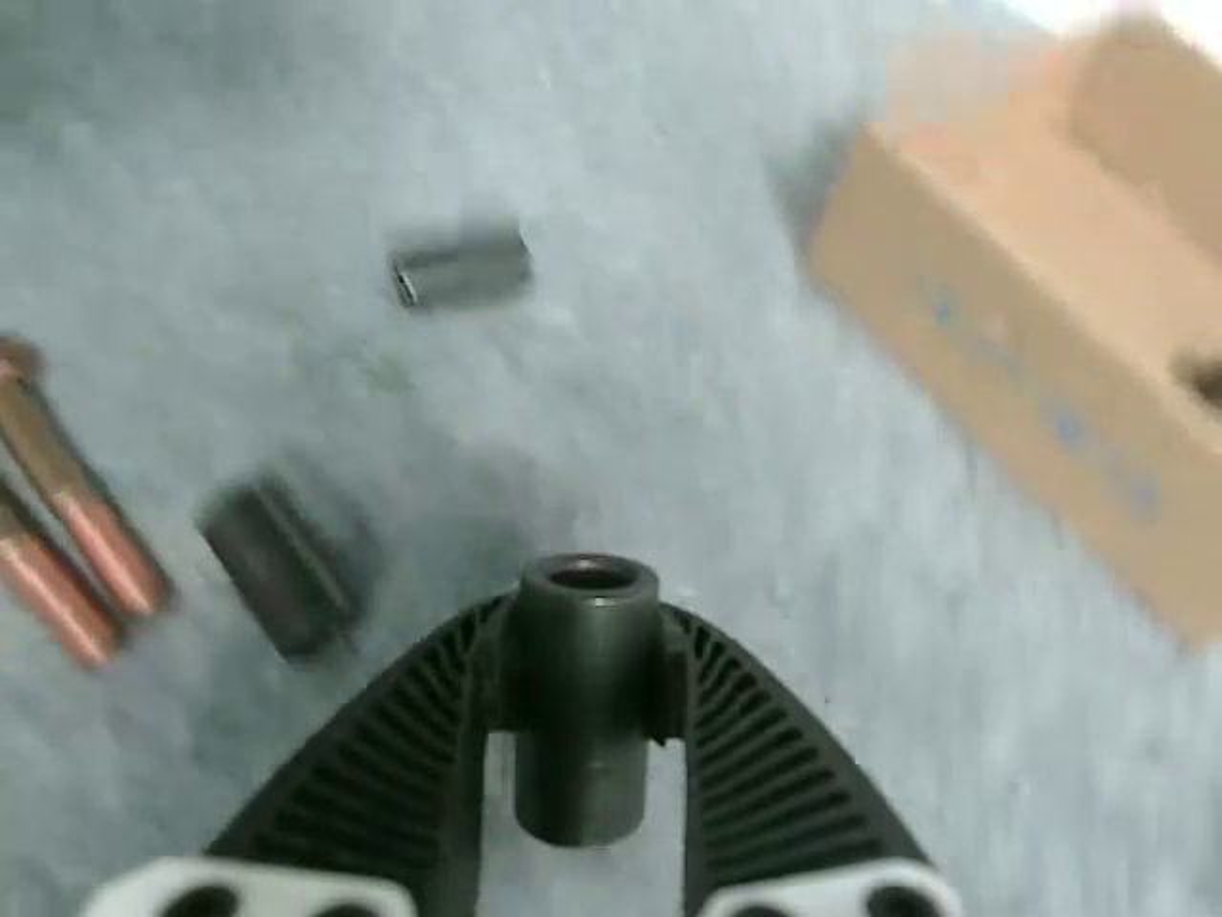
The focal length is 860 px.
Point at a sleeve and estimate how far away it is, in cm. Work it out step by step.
Location: (583, 738)
Opposite edges: (575, 555), (596, 845)
Size in the image = √((596 - 575)² + (845 - 555)²) = 291 px
Real size ≈ 3.8 cm
Distance from the camera = focal length · real size / size in the image = 860 · 3.8 / 291 = 11.2 cm
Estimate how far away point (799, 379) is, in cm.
24.3
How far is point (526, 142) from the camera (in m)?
0.268
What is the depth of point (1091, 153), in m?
0.320
